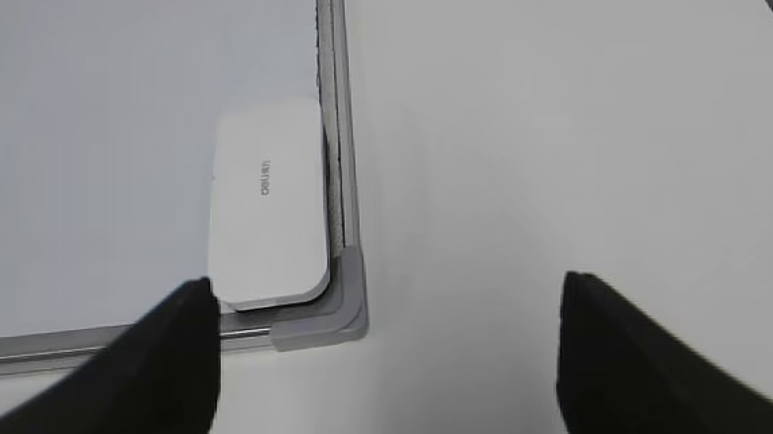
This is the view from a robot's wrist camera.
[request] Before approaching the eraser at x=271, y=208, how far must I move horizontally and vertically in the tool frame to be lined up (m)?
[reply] left: 0.058 m, then down: 0.086 m
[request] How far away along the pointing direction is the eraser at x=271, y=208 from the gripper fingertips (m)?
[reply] 0.220 m
